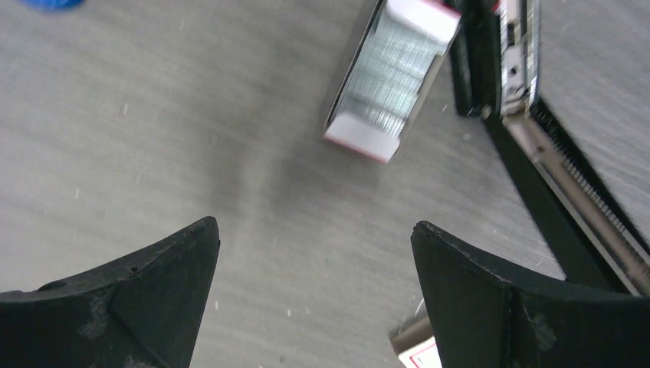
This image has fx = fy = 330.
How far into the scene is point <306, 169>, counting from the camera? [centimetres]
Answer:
18.0
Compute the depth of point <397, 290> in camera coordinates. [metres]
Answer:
0.211
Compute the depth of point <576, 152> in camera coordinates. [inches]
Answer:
5.3
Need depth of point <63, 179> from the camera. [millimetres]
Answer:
169
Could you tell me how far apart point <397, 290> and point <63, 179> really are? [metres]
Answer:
0.199
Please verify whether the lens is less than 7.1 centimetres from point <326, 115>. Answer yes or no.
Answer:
no
